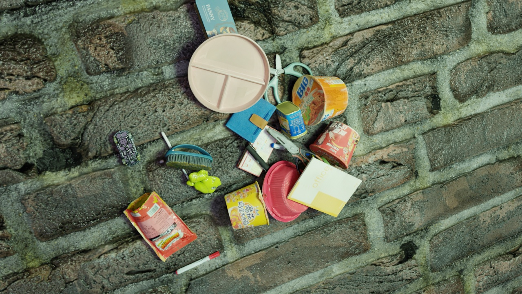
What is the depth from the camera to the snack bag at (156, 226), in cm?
110.7
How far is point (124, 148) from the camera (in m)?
1.037
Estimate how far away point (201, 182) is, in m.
1.107
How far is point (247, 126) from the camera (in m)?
1.101
